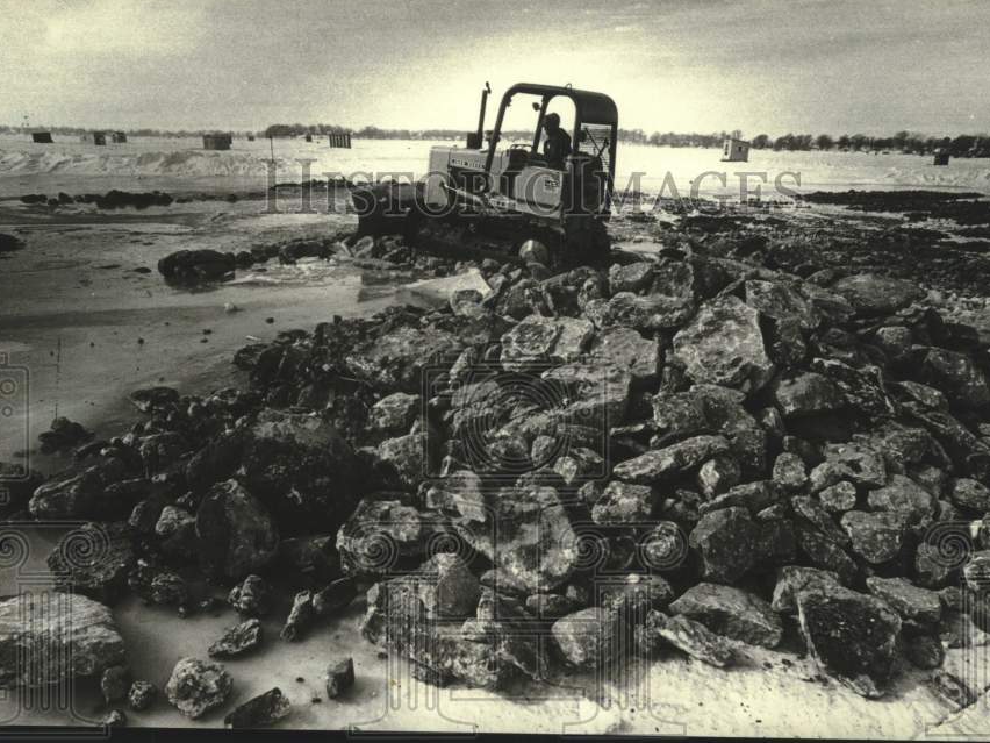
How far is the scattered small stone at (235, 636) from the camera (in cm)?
249.8
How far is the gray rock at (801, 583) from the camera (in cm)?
261.3
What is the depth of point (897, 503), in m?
2.88
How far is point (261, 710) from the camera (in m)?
2.27
